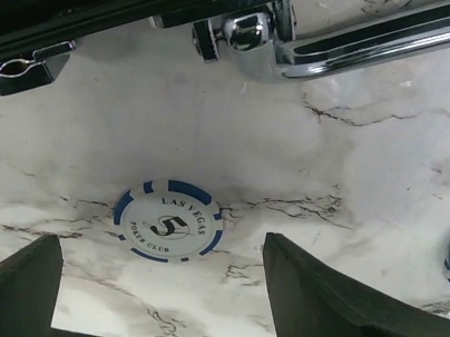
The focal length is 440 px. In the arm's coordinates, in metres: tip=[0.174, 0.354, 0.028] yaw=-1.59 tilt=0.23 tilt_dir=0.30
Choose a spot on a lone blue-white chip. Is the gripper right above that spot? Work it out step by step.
Lone blue-white chip: at (167, 220)
Where the gripper would land: (165, 218)
Offset right in the picture: about 0.000 m
Offset up in the picture: about -0.001 m
Picture right, in the arm's axes = (cos(yaw), sin(yaw)) = (cos(-1.59), sin(-1.59)) = (-0.019, -1.000)
Picture up, in the arm's axes = (-sin(yaw), cos(yaw)) = (1.000, -0.019)
Move = offset right * picture right + offset up * picture up = 0.000 * (-0.019, -1.000) + (-0.001) * (1.000, -0.019) = (-0.001, 0.000) m
Goal = tip + move = (0.174, 0.354) + (-0.001, 0.000) = (0.173, 0.354) m
Length of the move = sqrt((-0.001)^2 + 0.000^2) = 0.001 m
Lined up (within 0.02 m)? 0.001 < 0.02, so yes
